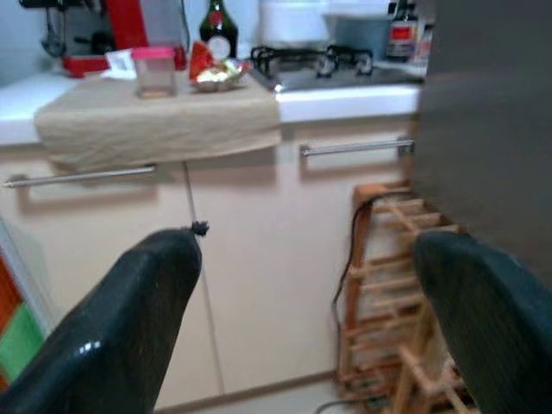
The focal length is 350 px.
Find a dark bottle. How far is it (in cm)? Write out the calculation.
Position in the image: (219, 34)
Endpoints: (199, 30), (237, 30)
Size in the image = 237 - 199 = 38 px
Real size ≈ 9.6 cm
Depth = focal length × real size / size in the image = 350 × 9.6 / 38 = 88.4 cm
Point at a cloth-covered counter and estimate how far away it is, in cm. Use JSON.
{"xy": [155, 116], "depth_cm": 50.6}
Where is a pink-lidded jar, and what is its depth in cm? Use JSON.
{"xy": [155, 71], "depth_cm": 54.0}
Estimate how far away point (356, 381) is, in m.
0.893
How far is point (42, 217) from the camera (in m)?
0.566
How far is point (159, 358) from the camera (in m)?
0.075
